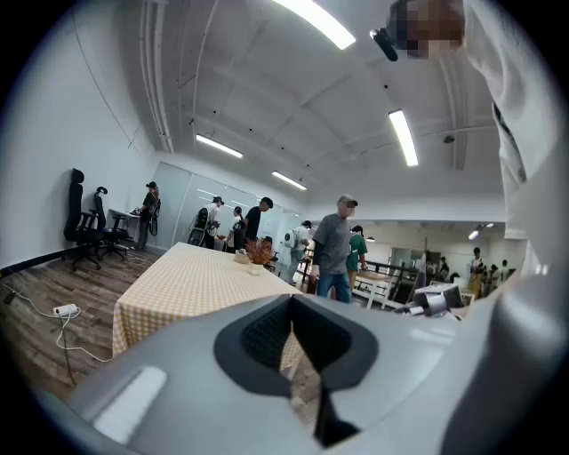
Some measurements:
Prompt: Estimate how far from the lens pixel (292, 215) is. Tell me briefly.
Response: Pixel (292, 215) sits about 5.44 m away.

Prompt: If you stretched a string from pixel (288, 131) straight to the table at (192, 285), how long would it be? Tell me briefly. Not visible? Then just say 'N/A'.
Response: Estimated: 3.69 m.

